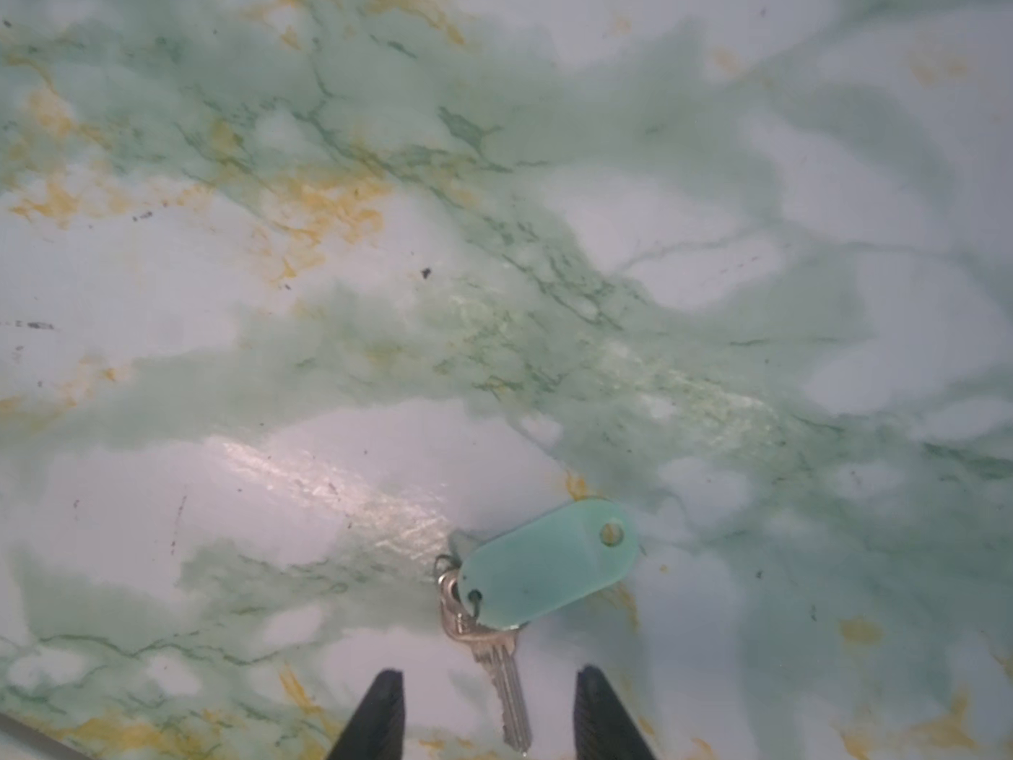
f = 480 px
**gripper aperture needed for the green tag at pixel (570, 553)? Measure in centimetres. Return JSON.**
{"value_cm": 2.2}

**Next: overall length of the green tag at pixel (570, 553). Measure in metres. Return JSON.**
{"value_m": 0.048}

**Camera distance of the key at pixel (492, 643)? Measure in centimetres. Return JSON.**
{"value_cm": 13.4}

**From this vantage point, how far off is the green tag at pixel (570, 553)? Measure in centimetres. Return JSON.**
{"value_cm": 12.7}

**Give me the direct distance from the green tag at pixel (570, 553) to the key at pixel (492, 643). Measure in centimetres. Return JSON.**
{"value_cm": 3.3}

